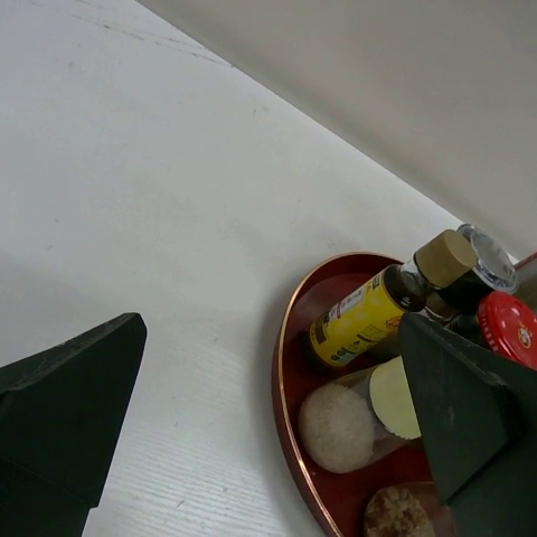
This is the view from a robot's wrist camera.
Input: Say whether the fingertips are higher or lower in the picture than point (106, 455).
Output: higher
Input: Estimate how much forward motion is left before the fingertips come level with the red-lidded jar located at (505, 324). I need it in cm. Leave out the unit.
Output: 6.7
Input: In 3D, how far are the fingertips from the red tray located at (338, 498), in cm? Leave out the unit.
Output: 21.0
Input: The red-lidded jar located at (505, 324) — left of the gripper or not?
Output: no
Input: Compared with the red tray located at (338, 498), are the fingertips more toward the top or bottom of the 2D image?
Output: top
